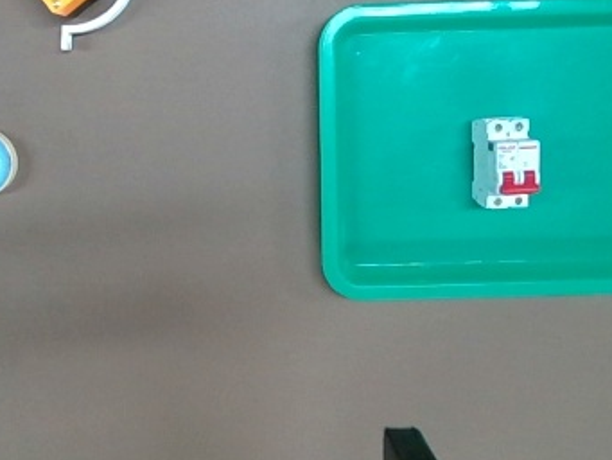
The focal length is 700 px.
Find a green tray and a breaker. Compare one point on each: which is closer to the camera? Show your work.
Green tray: at (401, 241), depth ≈ 65.5 cm
Breaker: at (505, 164), depth ≈ 57.6 cm
Comparison: 57.6 < 65.5
Closer to the camera: breaker
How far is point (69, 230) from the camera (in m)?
0.666
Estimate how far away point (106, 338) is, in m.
0.683
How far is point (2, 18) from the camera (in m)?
0.636
